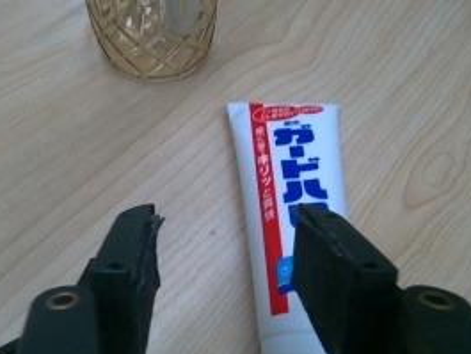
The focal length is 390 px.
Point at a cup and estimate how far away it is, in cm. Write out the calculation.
Position in the image: (153, 32)
Edges: (98, 40), (210, 40)
Span in the image = 210 - 98 = 112 px
Actual span ≈ 6.3 cm
Depth = focal length * actual span / span in the image = 390 * 6.3 / 112 = 21.9 cm
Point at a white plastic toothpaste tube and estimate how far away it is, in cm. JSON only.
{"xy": [285, 134], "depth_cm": 18.9}
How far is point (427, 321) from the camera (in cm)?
6.3
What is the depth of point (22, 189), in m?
0.201
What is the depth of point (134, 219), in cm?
9.7
